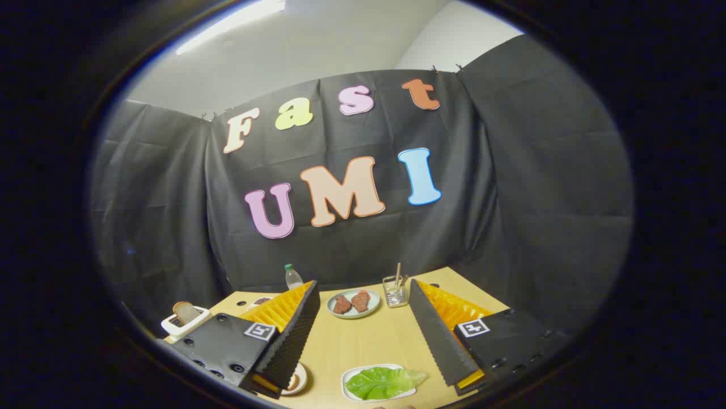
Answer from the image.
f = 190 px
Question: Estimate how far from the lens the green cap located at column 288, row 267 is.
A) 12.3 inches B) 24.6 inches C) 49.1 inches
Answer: B

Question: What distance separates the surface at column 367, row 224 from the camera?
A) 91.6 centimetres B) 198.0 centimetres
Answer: A

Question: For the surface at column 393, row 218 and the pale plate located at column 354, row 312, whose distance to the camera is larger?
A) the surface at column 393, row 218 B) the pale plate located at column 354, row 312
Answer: A

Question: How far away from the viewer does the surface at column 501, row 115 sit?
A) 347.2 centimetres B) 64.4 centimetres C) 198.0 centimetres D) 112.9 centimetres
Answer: B

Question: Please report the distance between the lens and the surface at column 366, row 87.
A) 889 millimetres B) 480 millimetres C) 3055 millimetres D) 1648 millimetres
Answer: A

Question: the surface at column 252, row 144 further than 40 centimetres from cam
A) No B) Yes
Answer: B

